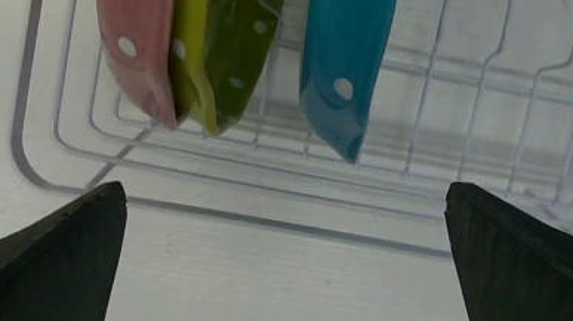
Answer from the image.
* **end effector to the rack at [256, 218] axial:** 10.5 cm.
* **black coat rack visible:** No.
